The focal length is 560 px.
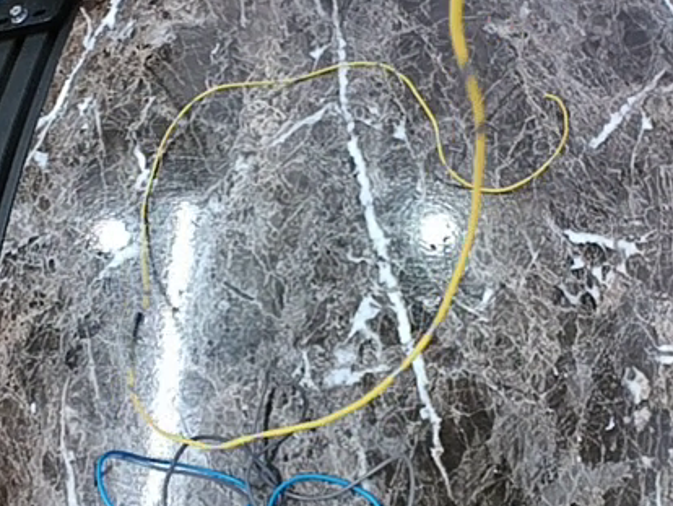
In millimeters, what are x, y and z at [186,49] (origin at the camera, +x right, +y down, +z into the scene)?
(-89, -123, 313)

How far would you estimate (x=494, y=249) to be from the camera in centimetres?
25.2

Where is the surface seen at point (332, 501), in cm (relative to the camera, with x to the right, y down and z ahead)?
(-0.1, 10.4, 21.7)

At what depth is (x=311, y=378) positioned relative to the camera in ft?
0.778

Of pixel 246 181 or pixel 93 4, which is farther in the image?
pixel 93 4

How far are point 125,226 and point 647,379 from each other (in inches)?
10.41

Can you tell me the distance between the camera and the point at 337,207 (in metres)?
0.265

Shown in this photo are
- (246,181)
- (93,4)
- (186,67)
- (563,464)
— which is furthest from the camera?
(93,4)

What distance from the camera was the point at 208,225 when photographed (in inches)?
10.54

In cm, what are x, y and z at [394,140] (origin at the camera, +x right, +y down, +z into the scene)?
(2.9, -5.7, 27.7)

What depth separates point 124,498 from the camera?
0.729 feet

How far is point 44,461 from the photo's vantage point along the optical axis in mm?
230

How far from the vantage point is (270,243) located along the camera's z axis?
0.858 ft

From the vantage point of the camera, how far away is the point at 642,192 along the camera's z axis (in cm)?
25.6

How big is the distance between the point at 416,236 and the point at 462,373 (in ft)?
0.217

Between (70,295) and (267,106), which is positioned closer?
(70,295)

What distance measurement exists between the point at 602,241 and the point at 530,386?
0.262 feet

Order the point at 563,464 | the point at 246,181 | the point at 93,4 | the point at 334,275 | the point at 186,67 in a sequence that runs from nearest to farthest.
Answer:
the point at 563,464
the point at 334,275
the point at 246,181
the point at 186,67
the point at 93,4

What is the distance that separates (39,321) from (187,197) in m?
0.100

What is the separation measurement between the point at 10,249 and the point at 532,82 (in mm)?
302

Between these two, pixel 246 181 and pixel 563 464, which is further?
pixel 246 181

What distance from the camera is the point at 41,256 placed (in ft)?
0.886

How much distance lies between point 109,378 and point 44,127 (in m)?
0.164
